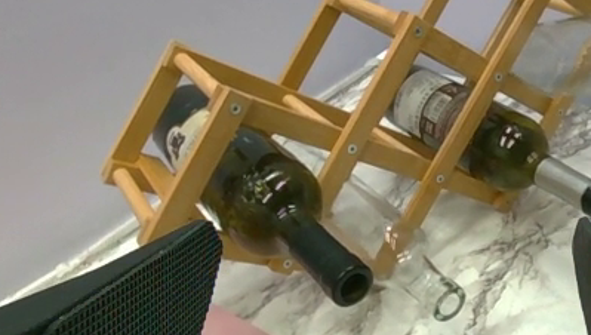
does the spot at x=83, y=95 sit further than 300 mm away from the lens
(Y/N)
Y
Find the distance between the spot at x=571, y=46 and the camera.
approx. 506 mm
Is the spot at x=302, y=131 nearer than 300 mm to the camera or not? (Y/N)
N
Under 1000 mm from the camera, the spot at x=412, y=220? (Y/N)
Y
